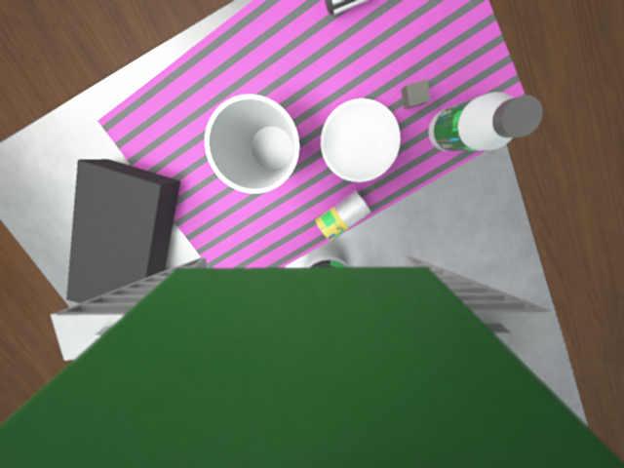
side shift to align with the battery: Right by 41 mm
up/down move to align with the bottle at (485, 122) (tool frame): Up by 81 mm
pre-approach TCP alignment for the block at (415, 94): Right by 117 mm and up by 117 mm
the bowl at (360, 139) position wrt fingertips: Right by 62 mm, up by 71 mm and forward by 217 mm
